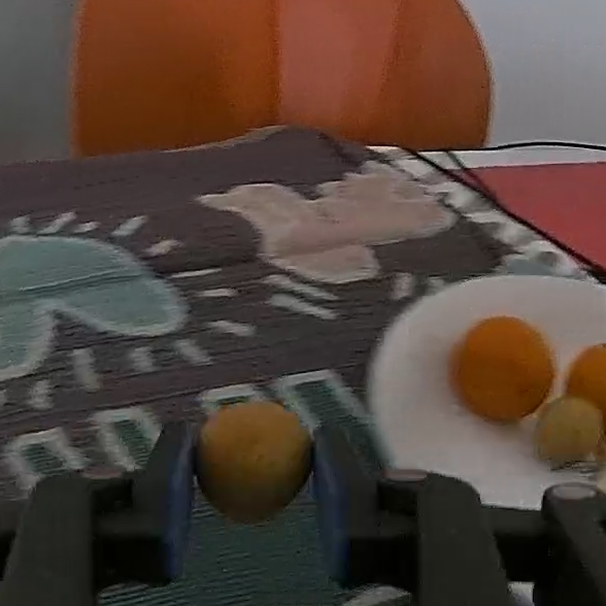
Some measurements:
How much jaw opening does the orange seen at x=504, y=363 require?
4.1 centimeters
